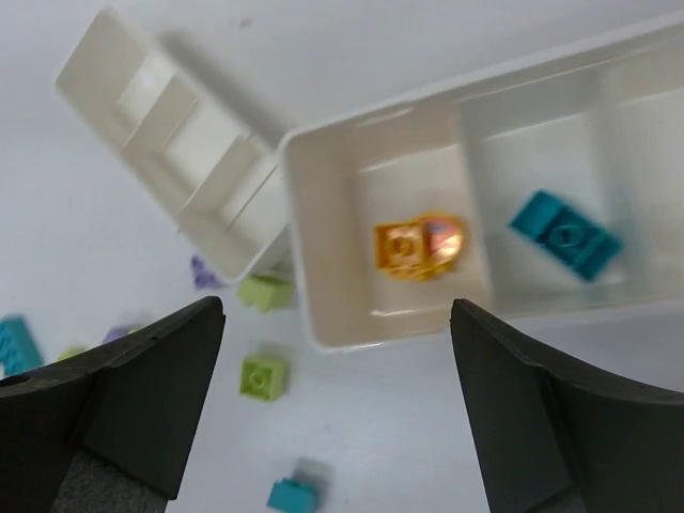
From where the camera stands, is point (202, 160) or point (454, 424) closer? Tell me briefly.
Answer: Going with point (454, 424).
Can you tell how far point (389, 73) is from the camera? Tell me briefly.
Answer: That's 0.342 meters.
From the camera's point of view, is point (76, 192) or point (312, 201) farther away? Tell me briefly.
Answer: Point (76, 192) is the farther one.
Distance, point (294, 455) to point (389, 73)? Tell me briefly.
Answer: Roughly 0.331 meters.
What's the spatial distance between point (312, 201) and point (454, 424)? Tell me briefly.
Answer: ~0.199 meters
